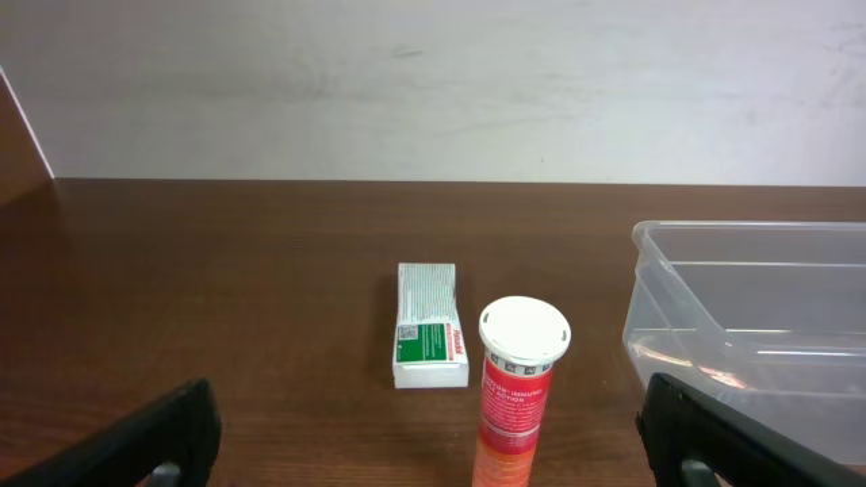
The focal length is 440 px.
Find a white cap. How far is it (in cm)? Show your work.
Location: (524, 329)
Edge pixels: (480, 316), (568, 345)
Apparent size = sqrt((568 - 480)^2 + (345 - 316)^2) = 93 px
Physical size ≈ 3.3 cm
Depth = focal length * physical size / apparent size = 440 * 3.3 / 93 = 15.6 cm
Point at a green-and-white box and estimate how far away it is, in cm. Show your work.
Location: (430, 360)
Edge pixels: (397, 326), (459, 326)
Apparent size = 459 - 397 = 62 px
Physical size ≈ 4.5 cm
Depth = focal length * physical size / apparent size = 440 * 4.5 / 62 = 31.9 cm
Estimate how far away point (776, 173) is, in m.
0.616
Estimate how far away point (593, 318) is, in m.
0.375
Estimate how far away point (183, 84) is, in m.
0.561
